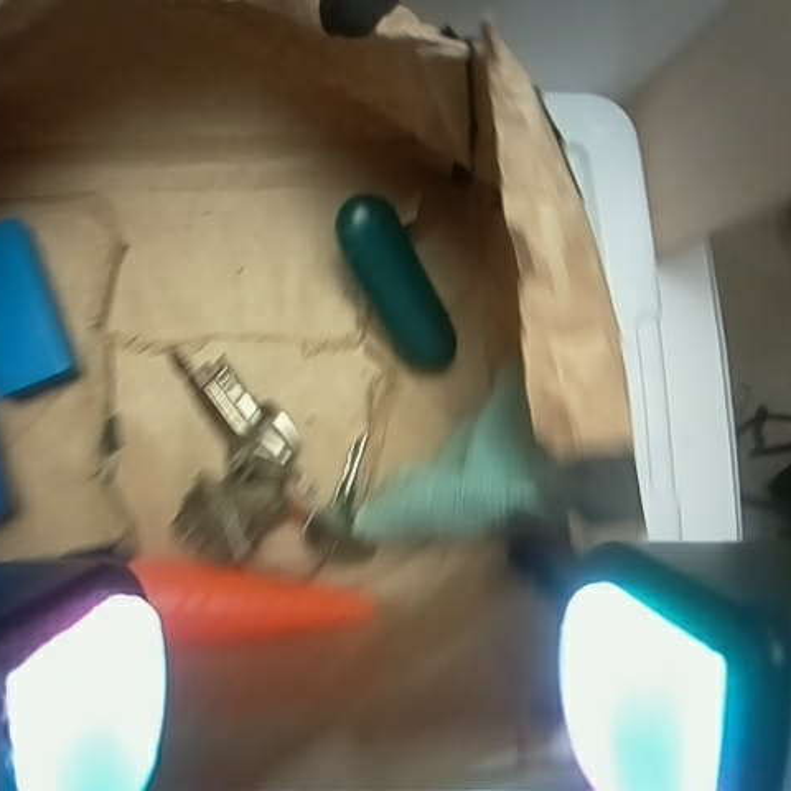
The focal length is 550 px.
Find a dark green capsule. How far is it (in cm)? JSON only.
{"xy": [397, 280], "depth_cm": 20.5}
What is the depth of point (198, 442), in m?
0.213
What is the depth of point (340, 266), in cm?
22.5
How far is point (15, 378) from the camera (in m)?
0.195
